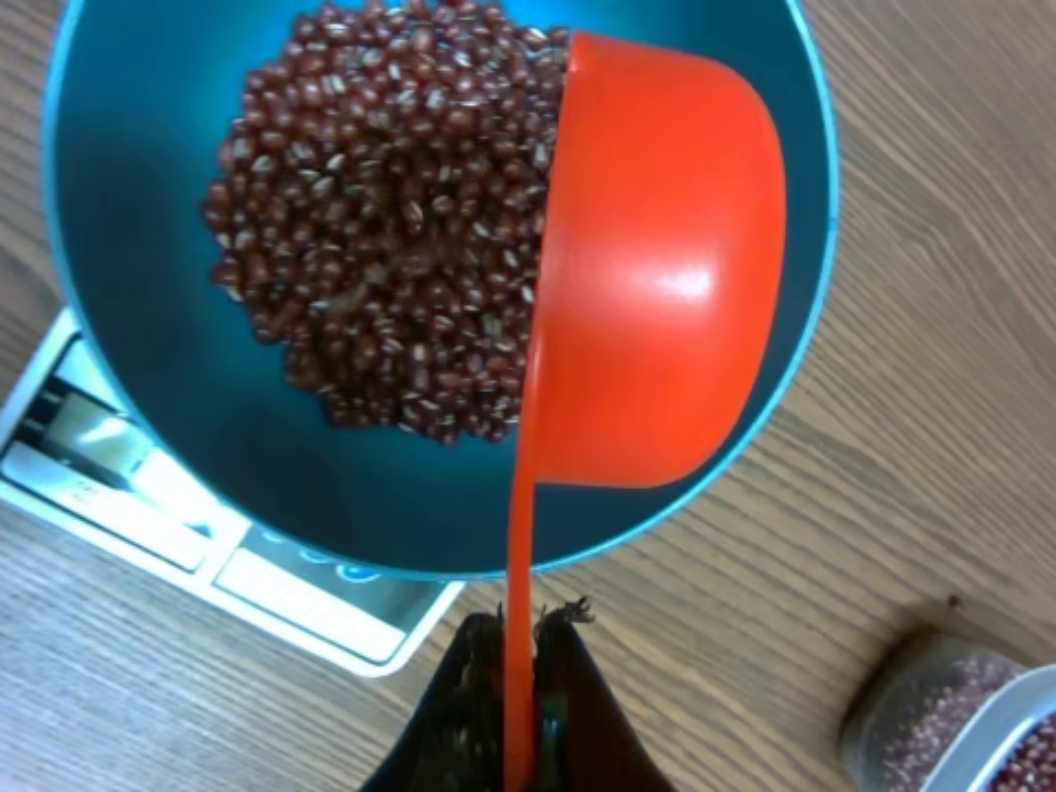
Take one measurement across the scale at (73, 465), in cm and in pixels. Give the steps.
Real size ≈ 15.1 cm
Edge pixels: (13, 389), (405, 661)
Apparent size = sqrt((405 - 13)^2 + (661 - 389)^2) = 477 px
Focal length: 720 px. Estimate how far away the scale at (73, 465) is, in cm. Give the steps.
Depth = focal length * real size / apparent size = 720 * 15.1 / 477 = 22.8 cm
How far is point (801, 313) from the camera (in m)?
0.17
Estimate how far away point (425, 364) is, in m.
0.20
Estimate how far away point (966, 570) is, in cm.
32.6
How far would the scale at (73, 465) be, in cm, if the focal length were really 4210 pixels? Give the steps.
Depth = focal length * real size / apparent size = 4210 * 15.1 / 477 = 133.3 cm
